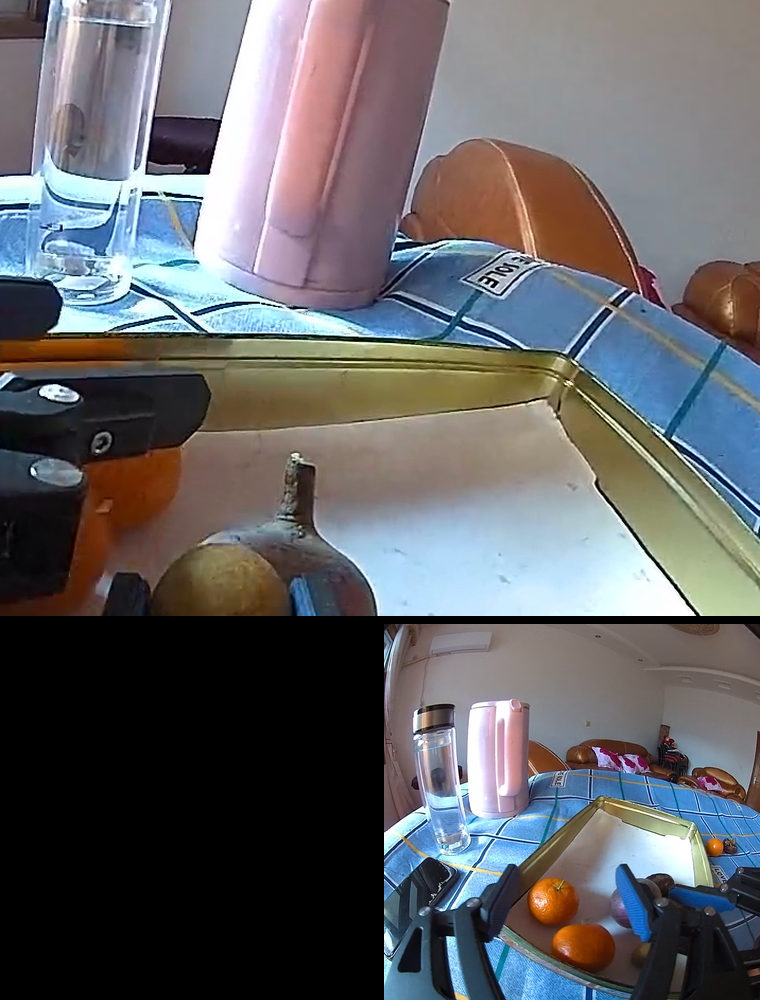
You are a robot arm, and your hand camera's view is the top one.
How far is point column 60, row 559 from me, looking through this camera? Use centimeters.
7.4 cm

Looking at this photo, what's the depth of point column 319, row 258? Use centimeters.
40.9 cm

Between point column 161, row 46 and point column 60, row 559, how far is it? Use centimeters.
31.3 cm

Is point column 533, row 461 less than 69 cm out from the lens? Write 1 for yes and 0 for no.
1

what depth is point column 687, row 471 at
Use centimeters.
25.9 cm

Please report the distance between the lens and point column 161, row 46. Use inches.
12.6 in

